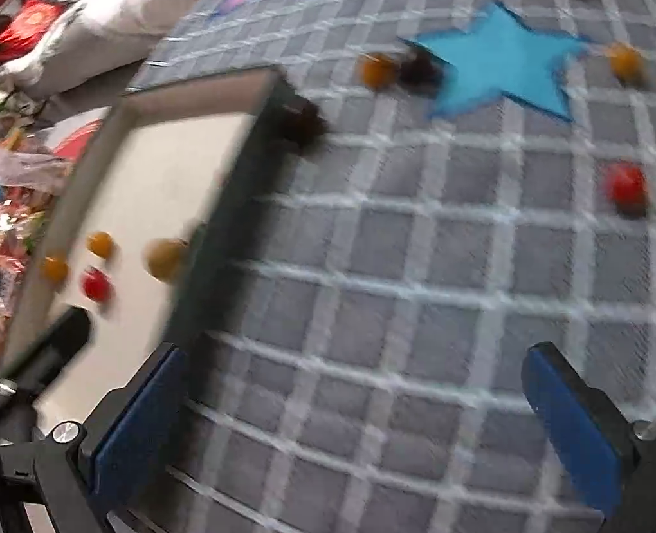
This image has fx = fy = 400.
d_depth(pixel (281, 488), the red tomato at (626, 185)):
0.029 m
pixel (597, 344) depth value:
0.136 m
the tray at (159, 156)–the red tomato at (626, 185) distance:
0.323 m
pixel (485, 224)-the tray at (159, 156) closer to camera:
Pixel (485, 224)
